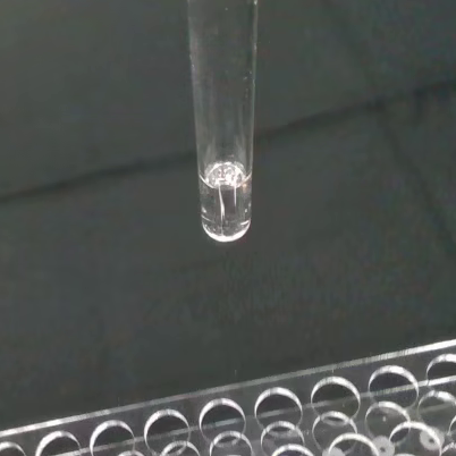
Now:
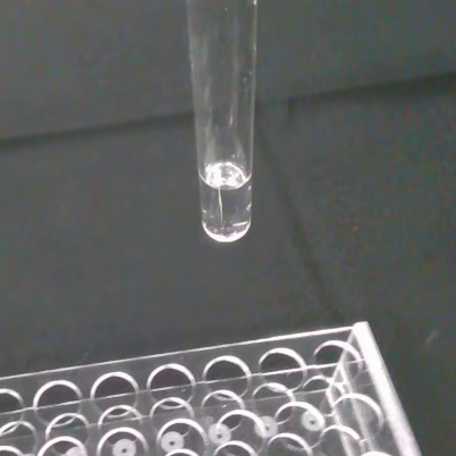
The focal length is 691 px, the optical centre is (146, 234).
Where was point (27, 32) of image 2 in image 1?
[140, 60]
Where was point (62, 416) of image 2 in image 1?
[221, 435]
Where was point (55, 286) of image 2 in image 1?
[196, 305]
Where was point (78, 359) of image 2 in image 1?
[228, 376]
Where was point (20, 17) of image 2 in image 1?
[132, 46]
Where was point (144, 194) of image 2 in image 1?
[274, 206]
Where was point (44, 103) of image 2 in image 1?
[164, 127]
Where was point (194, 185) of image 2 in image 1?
[325, 192]
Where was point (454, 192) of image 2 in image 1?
out of view
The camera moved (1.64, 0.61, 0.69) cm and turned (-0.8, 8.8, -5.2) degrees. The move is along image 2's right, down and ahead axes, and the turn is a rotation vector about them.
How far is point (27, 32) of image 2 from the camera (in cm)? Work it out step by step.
Match in image 1: (140, 60)
Lens distortion: small
Without the rotation = (140, 60) rotated by (0.8, -8.8, 5.2) degrees = (49, 43)
Shift in x = 49 - 27 = 22 px
Pixels from centre = 49 - 146 = -97 px
Depth = (focal length · move right - pixels from centre · move ahead) / shift = (691 · 1.64 - (-97) · 0.69) / 22 = (1133.24 - (-66.93)) / 22 = 1200.17 / 22 = 54.6 cm
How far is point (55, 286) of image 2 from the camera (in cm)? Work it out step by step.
Match in image 1: (196, 305)
Lens distortion: small
Without the rotation = (196, 305) rotated by (0.8, -8.8, 5.2) degrees = (84, 295)
Shift in x = 84 - 55 = 29 px
Pixels from centre = 84 - 146 = -62 px
Depth = (focal length · move right - pixels from centre · move ahead) / shift = (691 · 1.64 - (-62) · 0.69) / 29 = (1133.24 - (-42.78)) / 29 = 1176.02 / 29 = 40.6 cm
